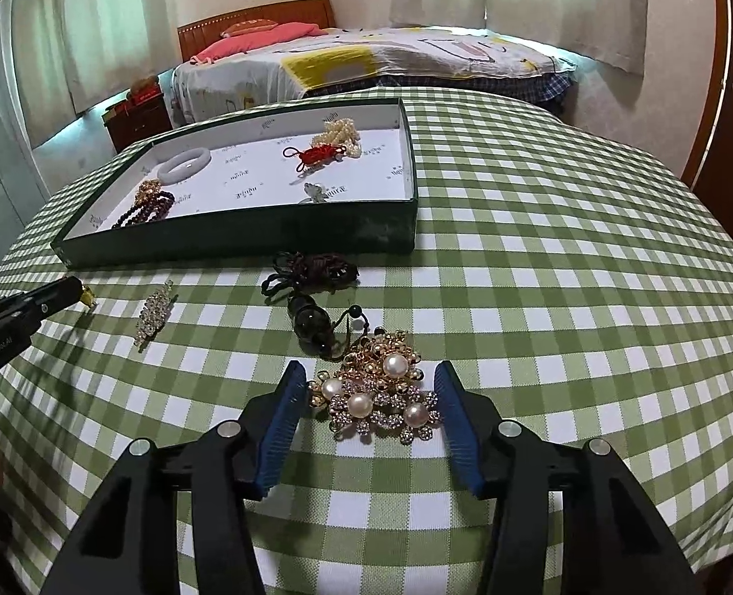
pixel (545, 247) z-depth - 7.0 inches
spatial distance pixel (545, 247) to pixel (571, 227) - 1.6 inches
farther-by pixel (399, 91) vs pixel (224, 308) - 12.4 inches
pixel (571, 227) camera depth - 7.5 inches
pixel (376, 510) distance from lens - 3.8 inches
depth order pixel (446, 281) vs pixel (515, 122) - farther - pixel (515, 122)
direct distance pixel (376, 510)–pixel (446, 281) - 4.7 inches
